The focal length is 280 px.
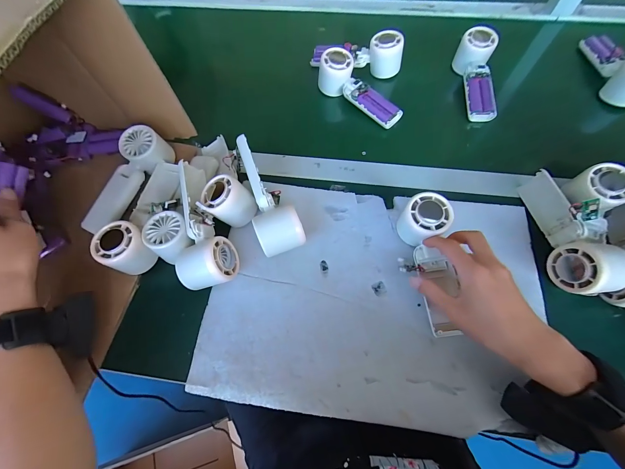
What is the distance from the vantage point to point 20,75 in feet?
1.299

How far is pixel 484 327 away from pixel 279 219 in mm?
240

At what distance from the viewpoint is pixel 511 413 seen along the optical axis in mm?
273

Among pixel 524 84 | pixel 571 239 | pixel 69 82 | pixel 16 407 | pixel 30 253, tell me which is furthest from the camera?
pixel 524 84

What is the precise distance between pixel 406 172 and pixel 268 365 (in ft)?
1.083

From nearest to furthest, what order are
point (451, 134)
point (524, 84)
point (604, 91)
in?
point (604, 91) → point (524, 84) → point (451, 134)

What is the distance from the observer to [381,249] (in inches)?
14.62

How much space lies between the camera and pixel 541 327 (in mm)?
253

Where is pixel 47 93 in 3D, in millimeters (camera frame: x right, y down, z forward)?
(-397, -212, 416)

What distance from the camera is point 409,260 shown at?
1.150ft

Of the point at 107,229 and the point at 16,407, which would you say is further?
the point at 107,229

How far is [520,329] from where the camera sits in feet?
0.829

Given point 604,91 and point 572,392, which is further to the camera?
point 604,91

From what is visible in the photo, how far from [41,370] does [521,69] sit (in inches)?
39.49

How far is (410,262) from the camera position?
1.143 ft

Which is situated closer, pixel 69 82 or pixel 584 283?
pixel 584 283

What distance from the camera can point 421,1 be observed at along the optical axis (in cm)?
58.0

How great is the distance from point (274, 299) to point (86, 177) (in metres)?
0.373

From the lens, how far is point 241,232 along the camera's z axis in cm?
39.0

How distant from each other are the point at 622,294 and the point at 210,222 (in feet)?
1.592

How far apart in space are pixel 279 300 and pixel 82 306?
22.3 centimetres

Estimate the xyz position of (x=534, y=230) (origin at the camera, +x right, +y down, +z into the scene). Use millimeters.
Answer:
(294, -6, 367)

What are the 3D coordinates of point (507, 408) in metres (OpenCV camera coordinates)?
(0.194, 0.174, 0.276)
